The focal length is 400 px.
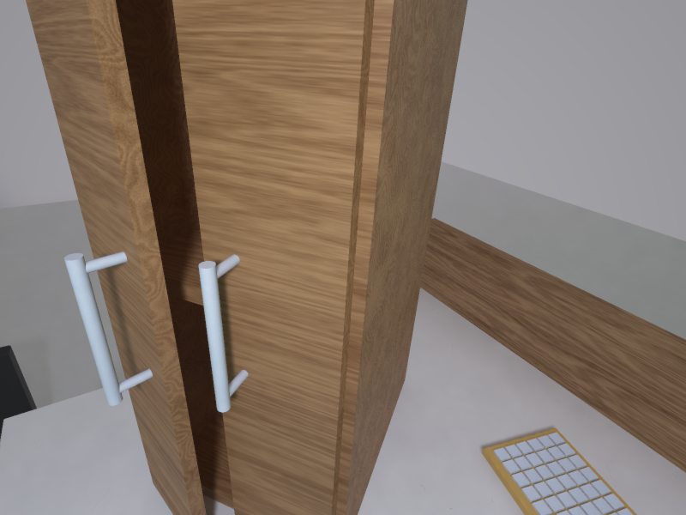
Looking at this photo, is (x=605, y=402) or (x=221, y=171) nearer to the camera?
(x=221, y=171)

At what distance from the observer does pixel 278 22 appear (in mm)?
209

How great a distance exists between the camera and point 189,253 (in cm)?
39.4

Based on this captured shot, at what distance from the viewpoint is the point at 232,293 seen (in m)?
0.31

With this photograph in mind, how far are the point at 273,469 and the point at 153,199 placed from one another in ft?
0.94

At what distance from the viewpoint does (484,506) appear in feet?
1.63

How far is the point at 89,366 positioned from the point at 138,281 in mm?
1967

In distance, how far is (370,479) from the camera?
52.1 centimetres

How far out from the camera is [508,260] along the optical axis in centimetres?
73.4

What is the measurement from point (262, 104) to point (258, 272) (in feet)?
0.38

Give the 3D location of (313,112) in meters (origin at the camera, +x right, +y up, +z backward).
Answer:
(-0.017, 0.081, -0.223)

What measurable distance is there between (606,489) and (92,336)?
615 millimetres

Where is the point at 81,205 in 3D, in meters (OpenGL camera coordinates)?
(-0.215, 0.043, -0.326)

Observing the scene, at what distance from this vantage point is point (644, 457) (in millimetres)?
574

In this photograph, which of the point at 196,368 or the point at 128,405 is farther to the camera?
the point at 128,405

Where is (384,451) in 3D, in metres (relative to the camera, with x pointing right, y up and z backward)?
(0.059, -0.274, -0.560)

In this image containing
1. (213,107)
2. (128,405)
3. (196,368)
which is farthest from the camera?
(128,405)

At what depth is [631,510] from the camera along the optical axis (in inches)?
19.25

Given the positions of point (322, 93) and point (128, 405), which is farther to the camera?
point (128, 405)

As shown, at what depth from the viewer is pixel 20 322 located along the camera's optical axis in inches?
83.71

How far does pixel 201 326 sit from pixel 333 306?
0.29 metres

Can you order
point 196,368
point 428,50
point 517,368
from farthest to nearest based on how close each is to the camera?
point 517,368 → point 196,368 → point 428,50

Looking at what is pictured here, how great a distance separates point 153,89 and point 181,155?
2.70 inches
